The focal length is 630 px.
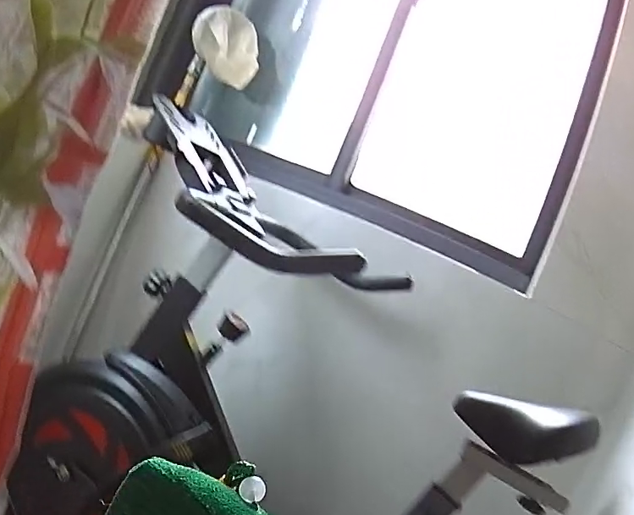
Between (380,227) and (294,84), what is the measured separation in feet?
1.738

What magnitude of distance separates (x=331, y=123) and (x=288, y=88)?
16.5 centimetres

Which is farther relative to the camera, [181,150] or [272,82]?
[272,82]

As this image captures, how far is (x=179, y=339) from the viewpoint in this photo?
1.133 m

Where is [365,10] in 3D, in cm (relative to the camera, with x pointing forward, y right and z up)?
(160.0, 15.0, 66.0)

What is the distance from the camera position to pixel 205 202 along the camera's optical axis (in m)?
0.949

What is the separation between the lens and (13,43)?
2.228ft

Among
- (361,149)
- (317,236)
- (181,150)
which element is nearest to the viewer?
(181,150)

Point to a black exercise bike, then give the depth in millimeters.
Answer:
(168,378), 1134 millimeters

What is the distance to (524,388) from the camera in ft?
3.899

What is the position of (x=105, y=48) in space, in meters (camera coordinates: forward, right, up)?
(0.825, -0.279, 0.305)

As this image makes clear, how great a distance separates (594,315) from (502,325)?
0.640 feet

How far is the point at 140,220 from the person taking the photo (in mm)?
1496

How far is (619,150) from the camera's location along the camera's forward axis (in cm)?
121.6

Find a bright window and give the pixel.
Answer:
(481, 40)

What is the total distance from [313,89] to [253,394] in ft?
2.603

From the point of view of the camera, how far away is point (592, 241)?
121.0 cm

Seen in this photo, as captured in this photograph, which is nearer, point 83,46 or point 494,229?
point 83,46

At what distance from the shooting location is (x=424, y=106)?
4.983 feet
